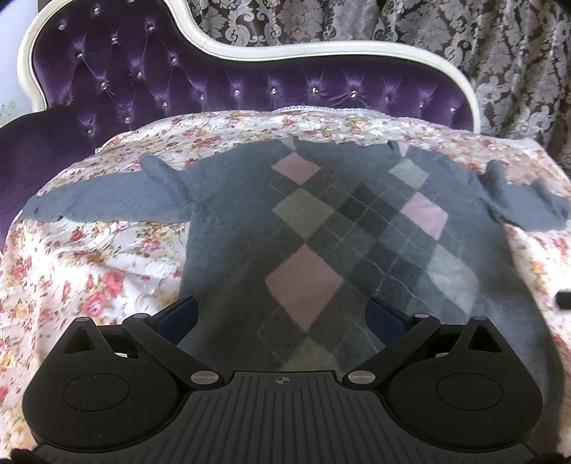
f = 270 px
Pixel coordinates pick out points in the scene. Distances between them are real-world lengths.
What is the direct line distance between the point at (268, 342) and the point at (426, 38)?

My estimate is 725mm.

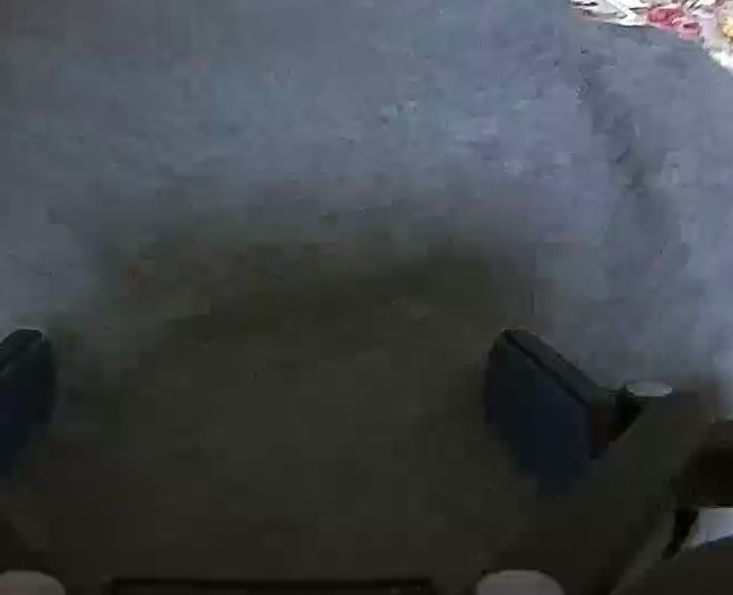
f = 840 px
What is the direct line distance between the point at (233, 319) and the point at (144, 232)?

My estimate is 36mm.

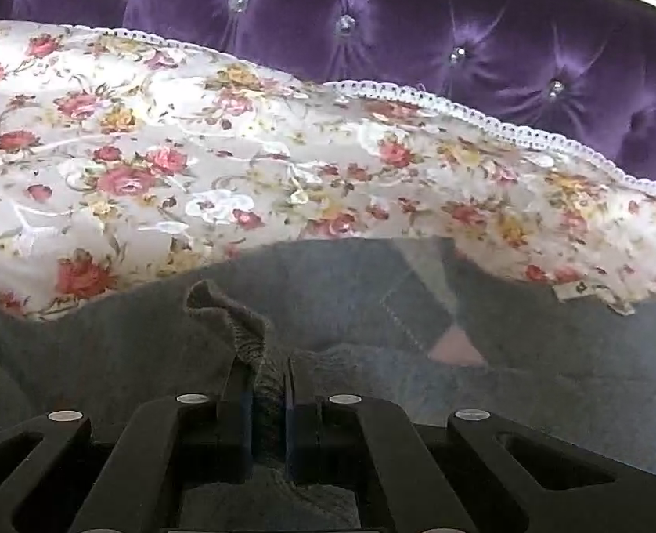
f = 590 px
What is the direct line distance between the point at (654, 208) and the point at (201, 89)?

My estimate is 347mm.

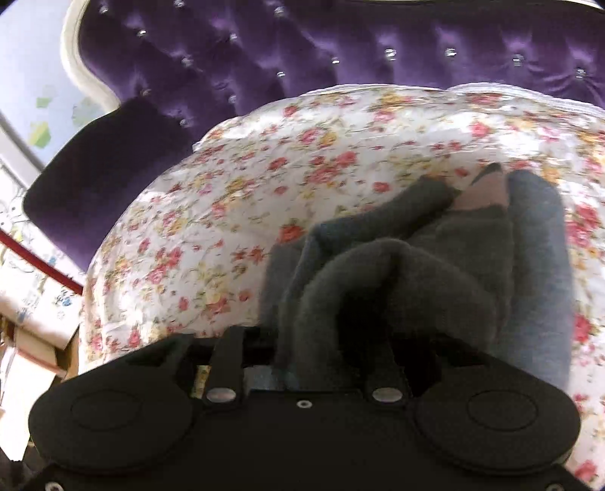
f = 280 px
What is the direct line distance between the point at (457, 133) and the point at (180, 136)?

My estimate is 458mm.

